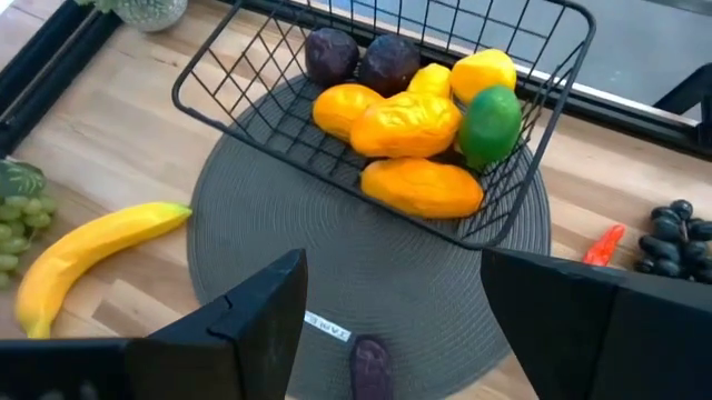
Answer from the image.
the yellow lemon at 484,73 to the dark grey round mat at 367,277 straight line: 0.22 m
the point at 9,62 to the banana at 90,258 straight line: 0.32 m
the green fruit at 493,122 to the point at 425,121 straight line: 0.06 m
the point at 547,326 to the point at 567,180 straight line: 0.34 m
